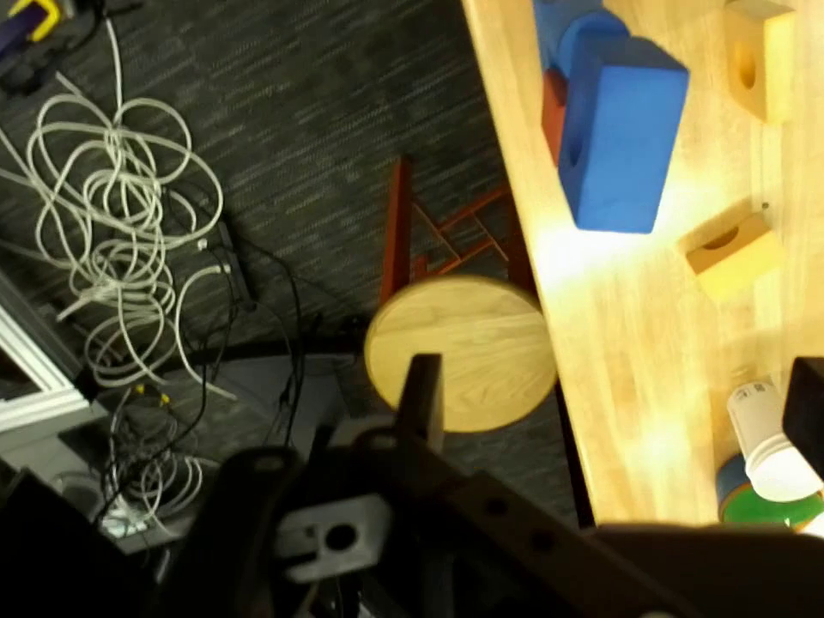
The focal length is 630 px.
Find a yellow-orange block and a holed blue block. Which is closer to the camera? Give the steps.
Yellow-orange block: at (766, 31), depth ≈ 43.0 cm
Holed blue block: at (628, 82), depth ≈ 26.0 cm
Depths: 26.0 < 43.0
Closer: holed blue block
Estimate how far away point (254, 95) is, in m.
1.441
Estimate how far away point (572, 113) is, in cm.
31.5
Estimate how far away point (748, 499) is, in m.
0.794
